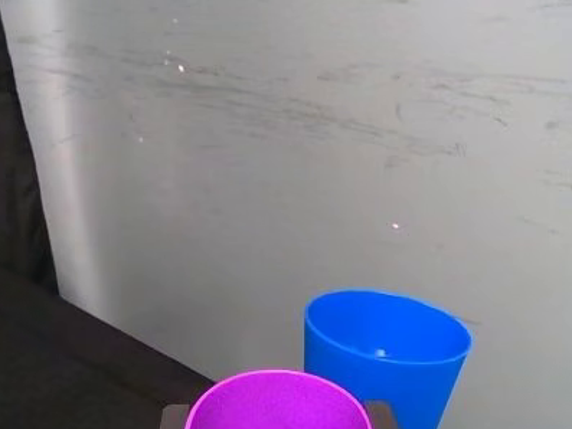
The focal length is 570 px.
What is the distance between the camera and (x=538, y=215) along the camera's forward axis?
0.565m

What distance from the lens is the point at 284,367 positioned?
0.831 metres

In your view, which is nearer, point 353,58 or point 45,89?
point 353,58

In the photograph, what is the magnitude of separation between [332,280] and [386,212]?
0.409 ft

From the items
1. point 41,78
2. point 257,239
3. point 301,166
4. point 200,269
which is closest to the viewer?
point 301,166

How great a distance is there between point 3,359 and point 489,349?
49.6 centimetres

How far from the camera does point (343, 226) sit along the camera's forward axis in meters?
0.689

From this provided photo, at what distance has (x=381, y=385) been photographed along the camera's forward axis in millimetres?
224

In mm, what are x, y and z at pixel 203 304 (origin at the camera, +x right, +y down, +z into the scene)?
(-129, 142, 880)

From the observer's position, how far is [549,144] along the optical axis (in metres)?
0.541

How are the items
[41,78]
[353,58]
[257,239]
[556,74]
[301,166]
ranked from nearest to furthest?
[556,74] → [353,58] → [301,166] → [257,239] → [41,78]

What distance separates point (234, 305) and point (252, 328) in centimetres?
4.4

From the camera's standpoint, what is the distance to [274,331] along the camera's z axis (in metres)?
0.812

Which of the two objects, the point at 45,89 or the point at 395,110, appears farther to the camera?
the point at 45,89

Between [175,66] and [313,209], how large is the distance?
267mm

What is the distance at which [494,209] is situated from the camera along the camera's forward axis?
58.5cm

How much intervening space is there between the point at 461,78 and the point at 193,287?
19.93 inches

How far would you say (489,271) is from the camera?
609 millimetres

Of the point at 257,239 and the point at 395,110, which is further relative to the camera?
the point at 257,239

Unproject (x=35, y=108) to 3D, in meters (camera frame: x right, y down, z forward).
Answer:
(-0.431, -0.183, 0.947)

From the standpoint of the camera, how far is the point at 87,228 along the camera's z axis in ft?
3.242

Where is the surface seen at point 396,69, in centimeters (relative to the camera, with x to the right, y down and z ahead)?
(11.2, -14.7, 59.5)

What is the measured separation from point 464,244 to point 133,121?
495mm
